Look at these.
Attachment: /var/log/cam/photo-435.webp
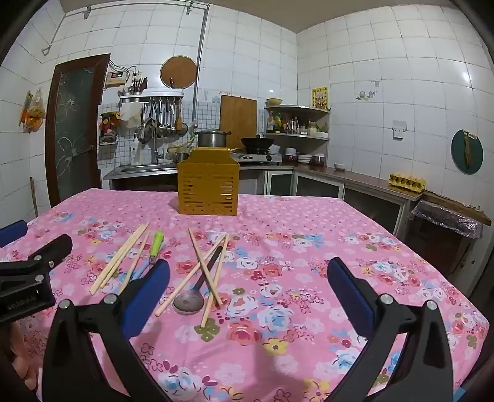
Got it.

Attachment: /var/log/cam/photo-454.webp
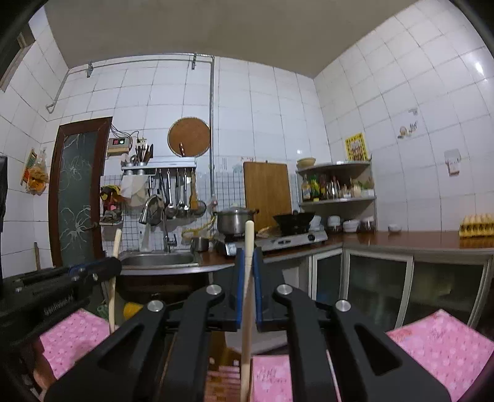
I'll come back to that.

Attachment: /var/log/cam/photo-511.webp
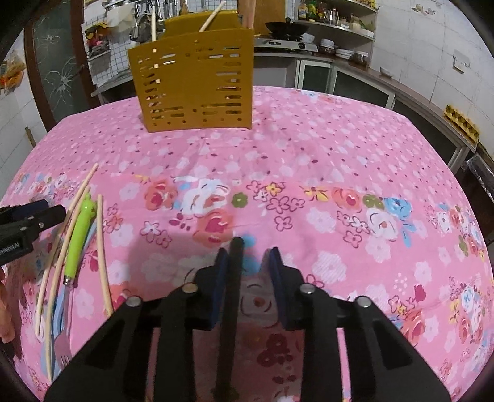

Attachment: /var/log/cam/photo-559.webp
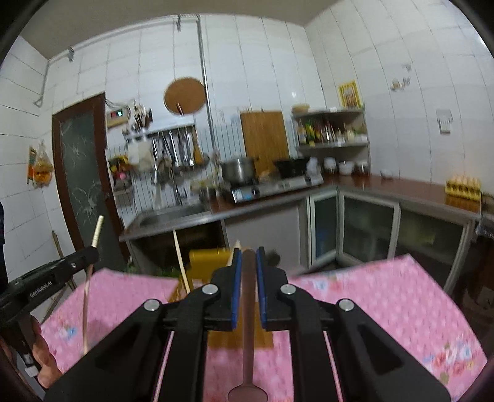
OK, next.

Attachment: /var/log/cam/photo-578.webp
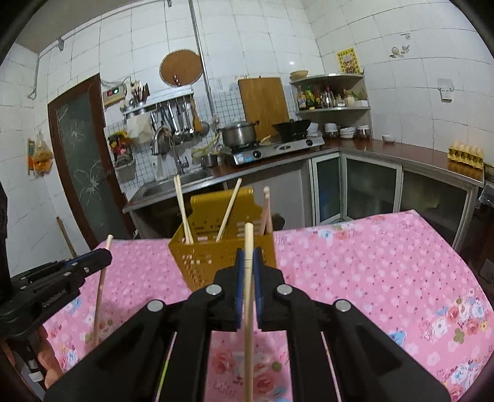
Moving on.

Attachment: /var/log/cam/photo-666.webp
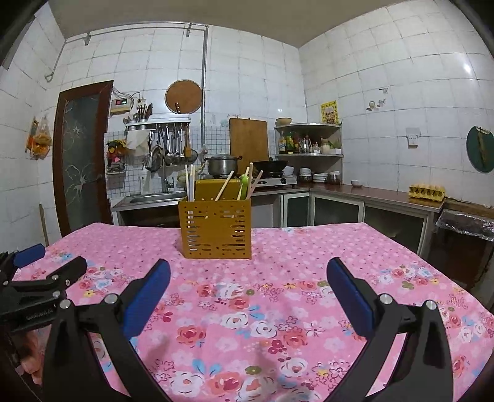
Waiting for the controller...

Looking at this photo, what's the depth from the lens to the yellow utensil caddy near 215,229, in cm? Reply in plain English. Along the camera's viewing axis, the yellow utensil caddy near 215,229 is 39.1 cm out.
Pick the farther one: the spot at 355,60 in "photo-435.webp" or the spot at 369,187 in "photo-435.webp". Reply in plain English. Measured from the camera, the farther of the spot at 355,60 in "photo-435.webp" and the spot at 369,187 in "photo-435.webp" is the spot at 355,60 in "photo-435.webp".
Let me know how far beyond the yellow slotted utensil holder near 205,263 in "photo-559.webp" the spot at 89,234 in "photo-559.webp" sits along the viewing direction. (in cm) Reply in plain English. Along the optical axis, the spot at 89,234 in "photo-559.webp" is offset behind the yellow slotted utensil holder near 205,263 in "photo-559.webp" by 99.9 cm.
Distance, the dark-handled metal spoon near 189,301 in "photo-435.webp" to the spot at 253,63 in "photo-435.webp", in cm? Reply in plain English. Going straight from the dark-handled metal spoon near 189,301 in "photo-435.webp" to the spot at 253,63 in "photo-435.webp" covers 233.5 cm.
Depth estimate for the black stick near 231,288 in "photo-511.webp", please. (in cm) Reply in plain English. From where the picture was taken, the black stick near 231,288 in "photo-511.webp" is about 11.0 cm away.
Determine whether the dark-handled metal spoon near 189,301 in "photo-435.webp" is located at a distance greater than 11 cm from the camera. yep
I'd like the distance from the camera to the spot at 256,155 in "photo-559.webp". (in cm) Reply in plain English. The spot at 256,155 in "photo-559.webp" lies at roughly 166.6 cm from the camera.
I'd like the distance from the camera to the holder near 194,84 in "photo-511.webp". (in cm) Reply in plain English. The z-distance from the camera to the holder near 194,84 in "photo-511.webp" is 18.7 cm.
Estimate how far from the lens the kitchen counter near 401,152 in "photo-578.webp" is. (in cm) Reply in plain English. The depth of the kitchen counter near 401,152 in "photo-578.webp" is 91.8 cm.
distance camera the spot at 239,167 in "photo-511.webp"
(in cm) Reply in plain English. Seen from the camera, the spot at 239,167 in "photo-511.webp" lies at a depth of 18.1 cm.
